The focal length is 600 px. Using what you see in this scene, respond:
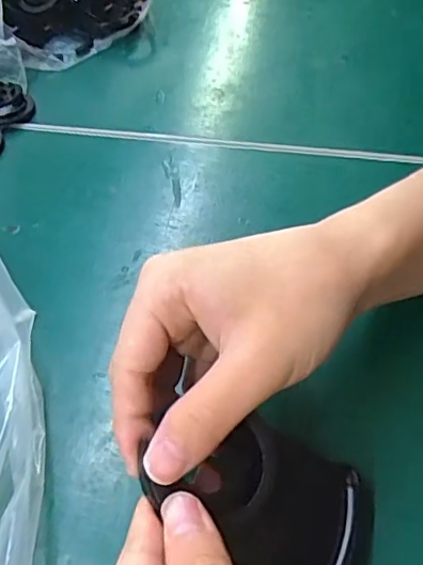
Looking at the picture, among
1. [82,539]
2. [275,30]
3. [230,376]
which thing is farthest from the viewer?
[275,30]

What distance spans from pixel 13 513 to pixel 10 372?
6.8cm

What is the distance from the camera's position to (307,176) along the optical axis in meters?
0.398

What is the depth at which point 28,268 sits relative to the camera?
0.354m

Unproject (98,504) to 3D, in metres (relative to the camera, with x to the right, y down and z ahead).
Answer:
(-0.051, 0.100, 0.273)

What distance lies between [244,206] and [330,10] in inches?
9.29

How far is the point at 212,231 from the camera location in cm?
37.1

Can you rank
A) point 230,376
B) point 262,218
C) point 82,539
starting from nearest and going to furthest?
point 230,376 < point 82,539 < point 262,218

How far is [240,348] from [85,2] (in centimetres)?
39.4

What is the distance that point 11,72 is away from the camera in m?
0.458

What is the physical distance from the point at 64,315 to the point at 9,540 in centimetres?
12.3

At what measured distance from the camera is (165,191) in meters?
0.389

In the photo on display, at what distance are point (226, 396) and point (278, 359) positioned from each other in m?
0.023

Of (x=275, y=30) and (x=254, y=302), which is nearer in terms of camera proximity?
(x=254, y=302)

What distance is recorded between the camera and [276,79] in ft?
1.504

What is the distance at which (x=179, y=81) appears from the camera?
0.460 metres

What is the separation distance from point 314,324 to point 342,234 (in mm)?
42

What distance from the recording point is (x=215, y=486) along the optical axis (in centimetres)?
24.2

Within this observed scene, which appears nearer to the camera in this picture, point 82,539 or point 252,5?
point 82,539

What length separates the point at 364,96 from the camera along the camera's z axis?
45.6 centimetres

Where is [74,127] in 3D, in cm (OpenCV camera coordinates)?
(-10.1, -11.4, 43.2)

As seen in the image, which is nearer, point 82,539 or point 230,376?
point 230,376

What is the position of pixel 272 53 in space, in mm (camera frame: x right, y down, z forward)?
(48, -180, 472)
